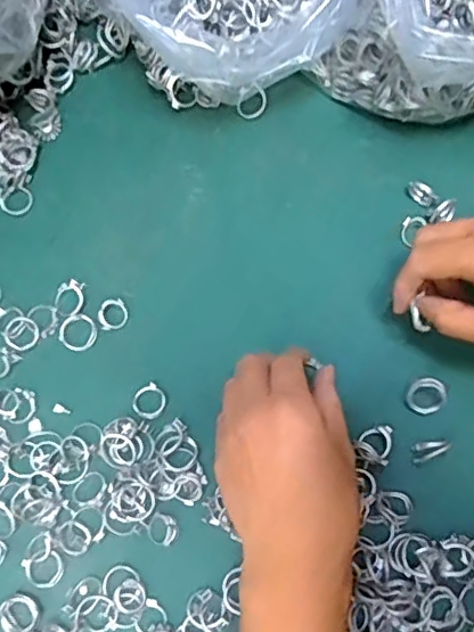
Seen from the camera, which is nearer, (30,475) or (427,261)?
(427,261)

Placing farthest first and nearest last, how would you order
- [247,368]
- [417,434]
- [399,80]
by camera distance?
[399,80]
[417,434]
[247,368]

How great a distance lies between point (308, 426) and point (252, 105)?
9.77 inches

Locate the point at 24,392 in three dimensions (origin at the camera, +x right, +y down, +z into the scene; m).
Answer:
(-0.129, 0.049, 0.399)

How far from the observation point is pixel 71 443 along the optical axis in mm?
379

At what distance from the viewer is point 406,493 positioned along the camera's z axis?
349mm

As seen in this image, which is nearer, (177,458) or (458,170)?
(177,458)

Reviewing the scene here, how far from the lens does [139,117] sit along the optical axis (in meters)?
0.458

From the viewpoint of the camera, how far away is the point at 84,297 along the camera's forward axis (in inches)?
16.29

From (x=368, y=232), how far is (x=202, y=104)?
14.4cm

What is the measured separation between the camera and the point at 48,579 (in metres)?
0.358

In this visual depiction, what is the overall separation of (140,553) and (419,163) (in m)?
0.299

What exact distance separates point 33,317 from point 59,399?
0.057 metres

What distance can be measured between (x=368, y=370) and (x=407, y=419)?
3.8 centimetres

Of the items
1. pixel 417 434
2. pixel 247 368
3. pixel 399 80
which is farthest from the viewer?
pixel 399 80

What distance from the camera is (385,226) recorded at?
41.2 centimetres

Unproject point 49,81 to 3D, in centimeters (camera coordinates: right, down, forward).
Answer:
(-12.5, -15.6, 47.5)

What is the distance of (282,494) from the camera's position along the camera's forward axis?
275 millimetres

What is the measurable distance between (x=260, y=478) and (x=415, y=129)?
0.267 metres

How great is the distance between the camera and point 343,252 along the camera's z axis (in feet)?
1.344

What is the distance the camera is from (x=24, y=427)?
0.391 metres

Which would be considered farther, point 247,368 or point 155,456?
point 155,456

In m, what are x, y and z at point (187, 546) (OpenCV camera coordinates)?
(-0.028, 0.134, 0.355)
